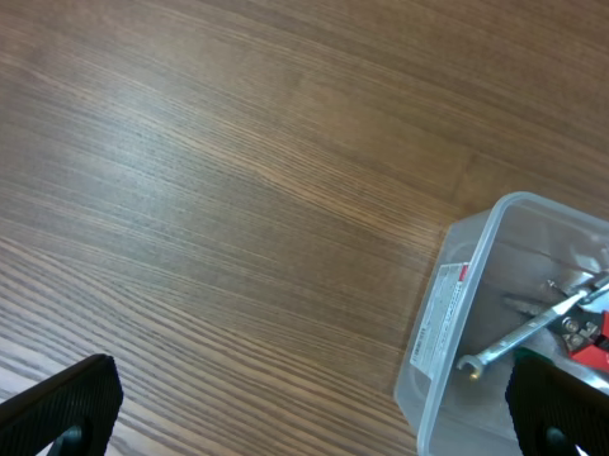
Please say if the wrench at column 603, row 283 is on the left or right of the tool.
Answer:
From what I can see, right.
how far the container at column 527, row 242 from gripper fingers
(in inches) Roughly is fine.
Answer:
I'd put it at 13 inches.
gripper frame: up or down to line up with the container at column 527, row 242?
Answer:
It's down in the gripper's frame.
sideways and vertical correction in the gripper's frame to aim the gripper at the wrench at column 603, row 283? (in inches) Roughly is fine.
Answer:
You'd move 10 inches to the right and 5 inches down.
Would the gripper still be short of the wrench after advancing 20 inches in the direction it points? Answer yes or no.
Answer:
no
